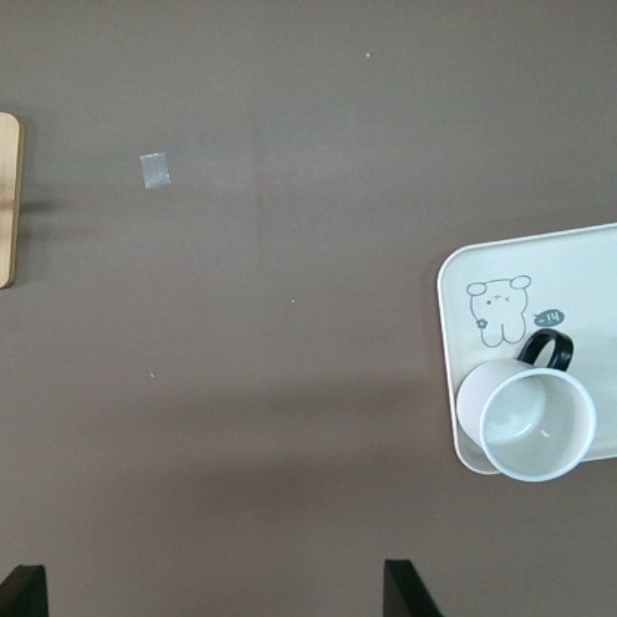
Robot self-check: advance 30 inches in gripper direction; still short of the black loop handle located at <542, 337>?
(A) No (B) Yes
A
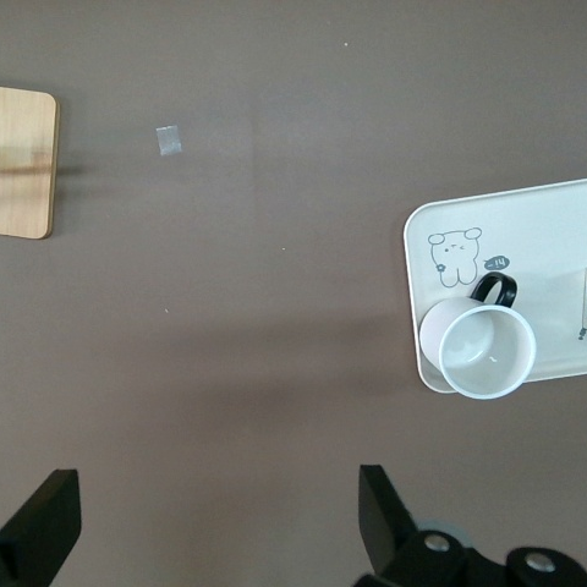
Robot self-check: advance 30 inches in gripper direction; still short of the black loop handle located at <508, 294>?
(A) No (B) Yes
A
